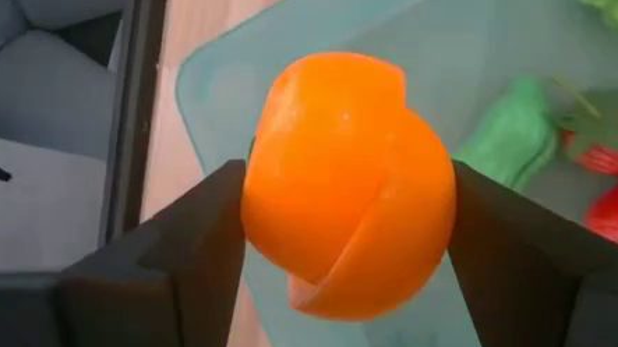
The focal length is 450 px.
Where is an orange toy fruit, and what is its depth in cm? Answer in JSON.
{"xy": [349, 197], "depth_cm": 8.4}
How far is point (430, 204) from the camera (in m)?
0.087
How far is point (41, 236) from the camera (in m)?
1.460
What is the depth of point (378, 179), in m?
0.084
